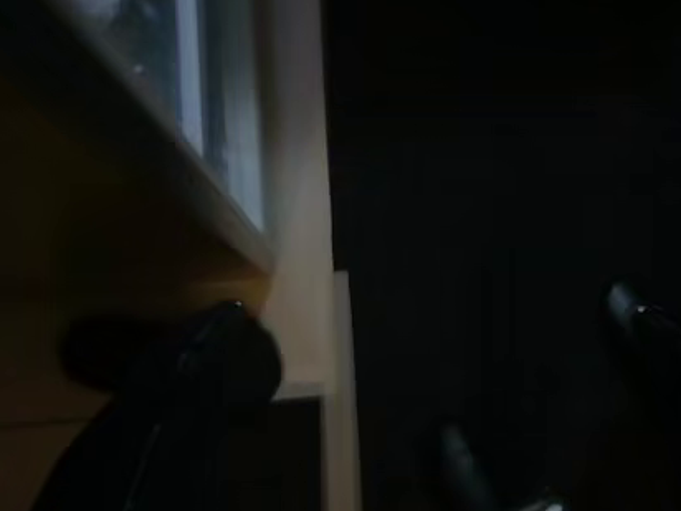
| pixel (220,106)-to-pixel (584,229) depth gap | 8.2 cm |
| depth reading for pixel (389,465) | 59.2 cm |
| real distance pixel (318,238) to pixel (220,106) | 15.5 cm |
